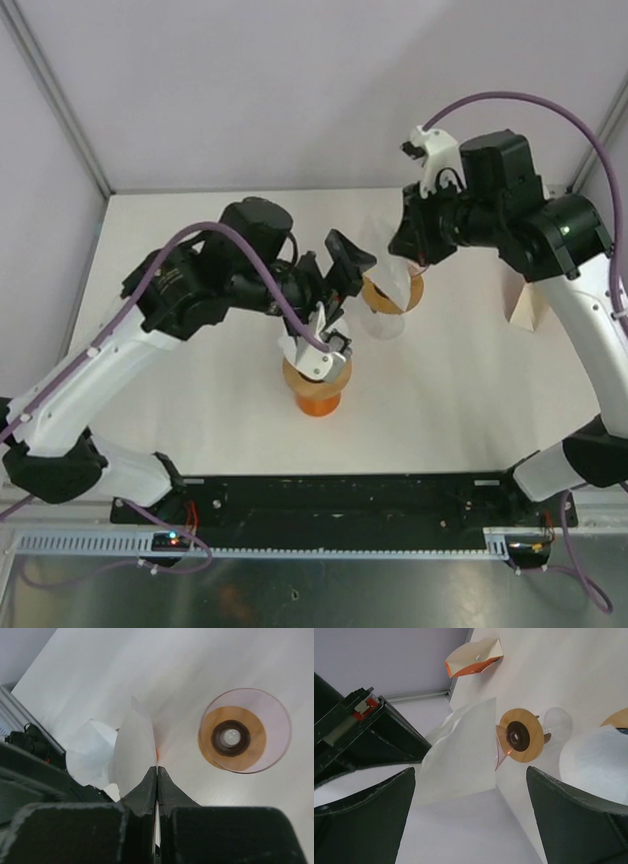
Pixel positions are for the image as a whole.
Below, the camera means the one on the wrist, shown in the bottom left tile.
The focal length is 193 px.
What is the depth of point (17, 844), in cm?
2.9
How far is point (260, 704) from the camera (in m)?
0.283
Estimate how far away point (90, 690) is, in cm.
59.6
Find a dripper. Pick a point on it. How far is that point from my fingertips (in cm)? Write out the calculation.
Where the fingertips would meet: pixel (157, 769), depth ≈ 14.9 cm
Dripper: pixel (243, 730), depth ≈ 34.4 cm
Ahead = object depth - fingertip depth = 34.4 - 14.9 = 19.5 cm
Right of the fingertips ≈ 15.3 cm
Down from the fingertips ≈ -4.7 cm
Total distance = √(ahead² + right² + down²) = √(19.5² + 15.3² + (-4.7)²) = 25.2 cm
